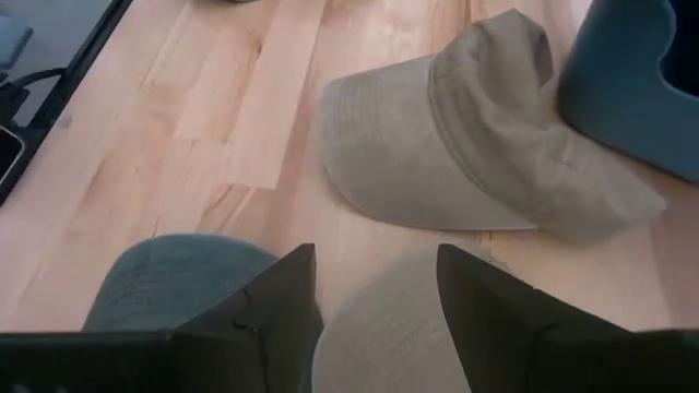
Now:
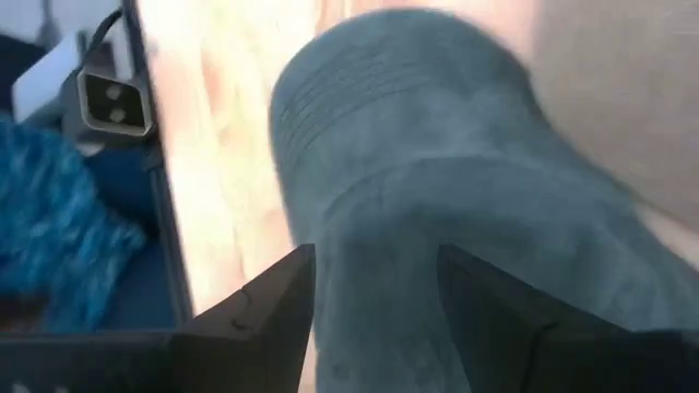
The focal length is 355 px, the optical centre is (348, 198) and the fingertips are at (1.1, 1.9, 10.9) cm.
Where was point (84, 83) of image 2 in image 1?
out of view
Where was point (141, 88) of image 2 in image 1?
[23, 145]
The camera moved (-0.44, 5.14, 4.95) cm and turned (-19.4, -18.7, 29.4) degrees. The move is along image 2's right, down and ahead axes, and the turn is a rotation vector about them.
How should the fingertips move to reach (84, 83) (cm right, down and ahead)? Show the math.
Same point in image 1: out of view, so can't triangulate
Depth by eye ≈ 23.7 cm
Right of the camera ≈ -17.9 cm
Down from the camera ≈ -7.8 cm
From the fingertips = (right, down, depth) - fingertips = (-17.9, -7.8, 23.7) - (1.1, 1.9, 10.9) = (-19.0, -9.7, 12.8) cm
Would the fingertips close on that exact spot? no
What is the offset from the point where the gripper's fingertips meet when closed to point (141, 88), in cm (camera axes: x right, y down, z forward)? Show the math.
Same point in image 1: (23, 145)
Lens distortion: small
Corrected for the turn = (23, 145) rotated by (19.4, 18.7, -29.4) degrees = (168, 160)
Shift in y = 160 - 88 = 72 px
Pixels from centre = 160 - 198 = -38 px
Depth = (focal length · move down - pixels from centre · move ahead) / shift = (355 · 5.14 - (-38) · 4.95) / 72 = (1824.7 - (-188.1)) / 72 = 2012.8 / 72 = 28.0 cm
Right of the camera ≈ -16.6 cm
Down from the camera ≈ -8.7 cm
From the fingertips = (right, down, depth) - fingertips = (-16.6, -8.7, 28.0) - (1.1, 1.9, 10.9) = (-17.7, -10.6, 17.1) cm
Would the fingertips close on that exact spot? no
